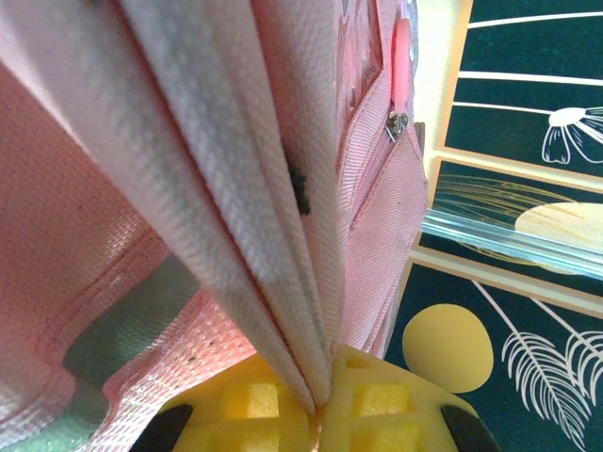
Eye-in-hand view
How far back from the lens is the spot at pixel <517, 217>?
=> 28.4 in
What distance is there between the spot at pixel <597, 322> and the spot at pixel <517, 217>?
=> 10.2 in
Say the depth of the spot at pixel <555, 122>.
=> 18.7 in
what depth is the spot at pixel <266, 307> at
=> 2.7 in
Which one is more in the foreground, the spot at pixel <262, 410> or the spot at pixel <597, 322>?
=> the spot at pixel <262, 410>
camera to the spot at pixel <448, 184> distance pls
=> 27.9 in
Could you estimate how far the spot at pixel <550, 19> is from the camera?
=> 14.2 in
